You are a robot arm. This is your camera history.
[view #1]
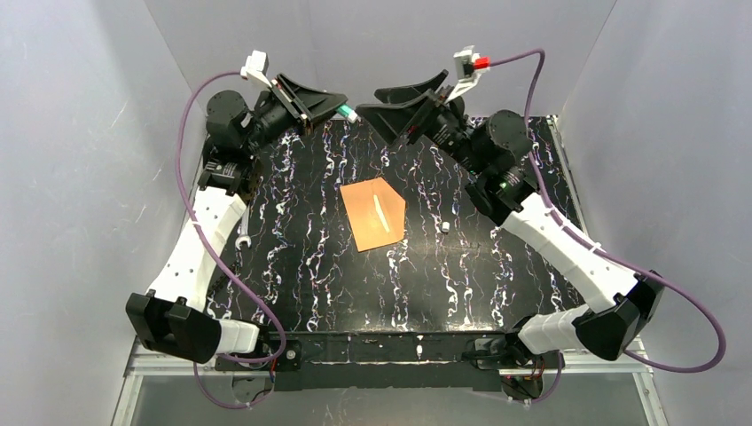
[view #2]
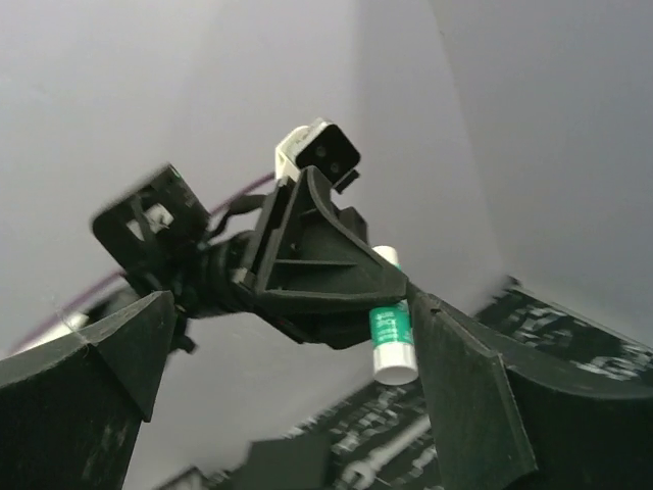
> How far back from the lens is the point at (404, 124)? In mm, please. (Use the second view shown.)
Judging by eye, the point at (404, 124) is 783 millimeters from the camera.
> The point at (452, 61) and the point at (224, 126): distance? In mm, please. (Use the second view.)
distance from the point at (452, 61) to the point at (224, 126) is roughly 416 millimeters
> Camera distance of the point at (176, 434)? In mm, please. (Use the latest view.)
Seen from the camera, the point at (176, 434) lies at a depth of 775 millimeters.
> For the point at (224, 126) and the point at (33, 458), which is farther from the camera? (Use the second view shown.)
Between the point at (224, 126) and the point at (33, 458), the more distant from the lens is the point at (224, 126).
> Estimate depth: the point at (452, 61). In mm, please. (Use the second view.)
The point at (452, 61) lies at roughly 782 millimeters from the camera.
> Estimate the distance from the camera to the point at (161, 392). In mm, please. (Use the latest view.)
The distance between the lens and the point at (161, 392) is 743 millimeters.
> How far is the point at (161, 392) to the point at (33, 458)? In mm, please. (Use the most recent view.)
Taking depth into account, the point at (161, 392) and the point at (33, 458) are 743 millimeters apart.
